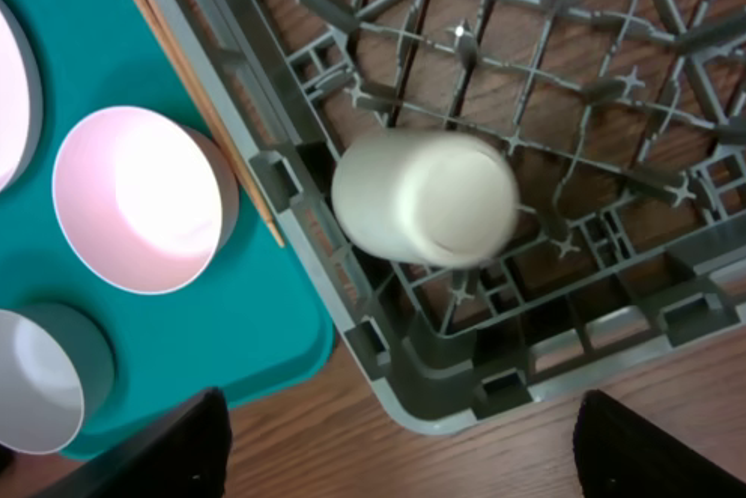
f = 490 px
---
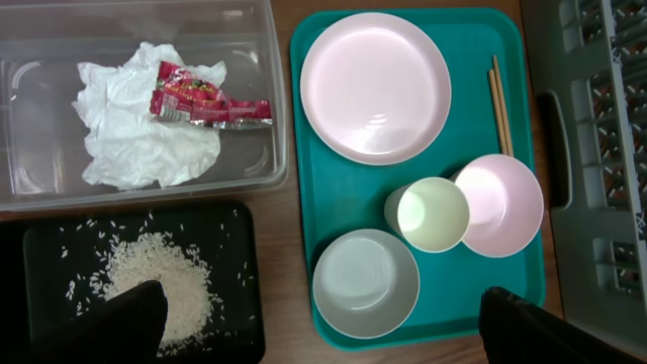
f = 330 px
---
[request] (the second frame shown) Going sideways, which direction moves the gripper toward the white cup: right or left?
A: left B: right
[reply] B
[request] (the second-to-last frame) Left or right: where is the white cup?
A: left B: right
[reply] A
